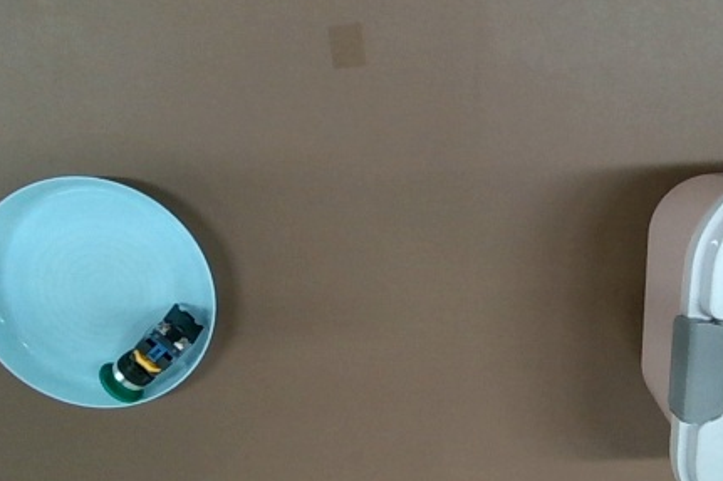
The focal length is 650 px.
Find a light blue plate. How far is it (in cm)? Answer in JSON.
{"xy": [78, 263], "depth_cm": 50.4}
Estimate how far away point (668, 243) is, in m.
0.432
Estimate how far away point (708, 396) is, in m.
0.387
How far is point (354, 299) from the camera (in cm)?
52.4
